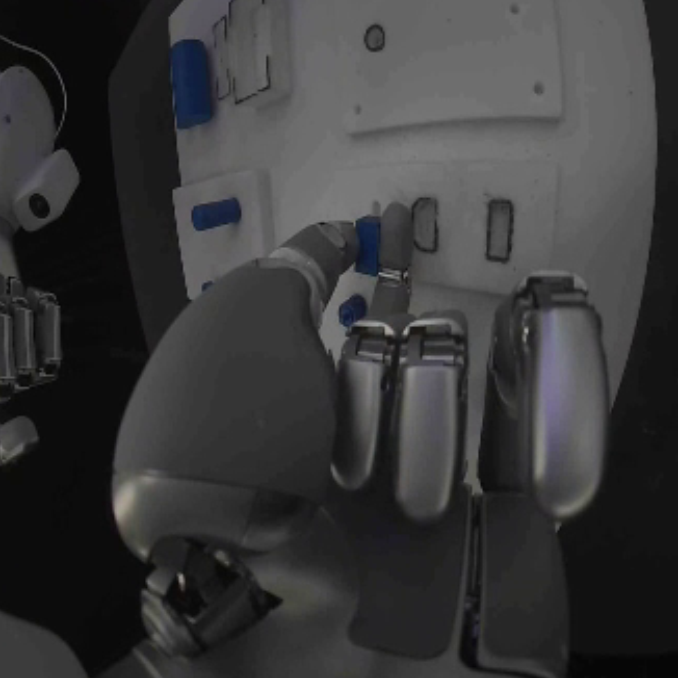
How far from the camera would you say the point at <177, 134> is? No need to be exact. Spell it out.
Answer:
twenty-four centimetres
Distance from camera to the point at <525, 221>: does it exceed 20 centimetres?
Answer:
no
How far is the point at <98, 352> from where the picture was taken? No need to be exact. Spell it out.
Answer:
ninety-seven centimetres
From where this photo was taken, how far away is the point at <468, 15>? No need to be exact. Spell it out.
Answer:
eight centimetres
